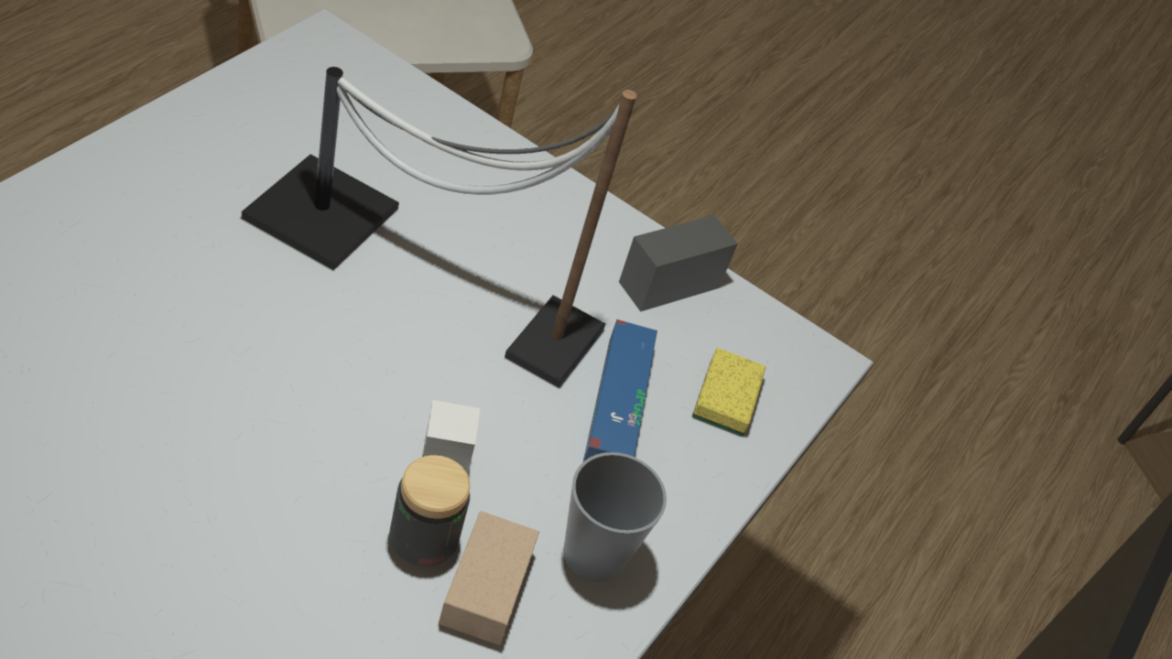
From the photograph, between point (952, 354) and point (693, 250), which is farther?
point (952, 354)

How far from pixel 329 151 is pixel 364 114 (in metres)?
0.22

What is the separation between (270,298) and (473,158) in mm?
275

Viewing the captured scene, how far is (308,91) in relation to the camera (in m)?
1.67

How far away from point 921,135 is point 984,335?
614 mm

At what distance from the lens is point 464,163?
1.64 metres

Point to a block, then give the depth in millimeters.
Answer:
[677, 263], 1495 millimeters

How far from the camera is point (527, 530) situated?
1.25m

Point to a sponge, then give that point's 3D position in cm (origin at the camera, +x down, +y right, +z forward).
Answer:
(729,392), at (6.8, 15.5, 144.5)

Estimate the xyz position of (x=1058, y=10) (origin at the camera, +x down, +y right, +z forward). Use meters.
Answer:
(-0.860, 1.274, 3.594)

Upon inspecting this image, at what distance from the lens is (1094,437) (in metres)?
2.54

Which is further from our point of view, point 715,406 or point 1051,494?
point 1051,494

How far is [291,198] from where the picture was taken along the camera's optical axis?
1.51m

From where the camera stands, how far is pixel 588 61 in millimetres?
2988

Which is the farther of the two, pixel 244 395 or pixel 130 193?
pixel 130 193

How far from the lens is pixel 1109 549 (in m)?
2.36

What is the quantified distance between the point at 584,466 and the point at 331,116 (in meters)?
0.47

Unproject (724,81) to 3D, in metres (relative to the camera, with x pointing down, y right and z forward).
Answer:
(-0.569, 0.317, 3.050)

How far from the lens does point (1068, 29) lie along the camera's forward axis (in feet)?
11.60
